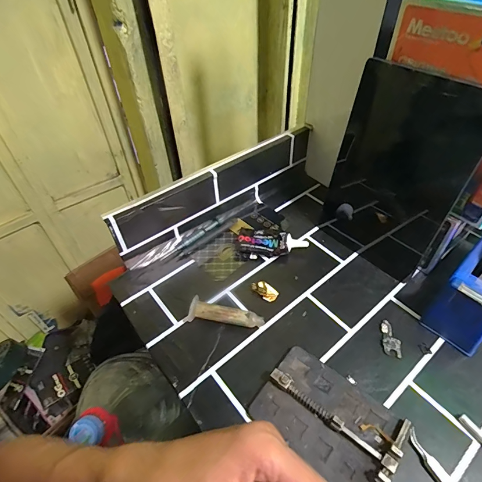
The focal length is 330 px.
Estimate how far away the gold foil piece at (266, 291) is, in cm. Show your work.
Edges: (253, 282), (275, 300)
Real size ≈ 3.7 cm
Size in pixels = √((275 - 253)² + (300 - 282)²) = 28 px
Distance = focal length · real size / size in pixels = 330 · 3.7 / 28 = 43.6 cm
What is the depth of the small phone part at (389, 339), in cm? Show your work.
Edges: (386, 319), (389, 355)
Real size ≈ 4.1 cm
Size in pixels = √((389 - 386)² + (355 - 319)²) = 36 px
Distance = focal length · real size / size in pixels = 330 · 4.1 / 36 = 37.6 cm
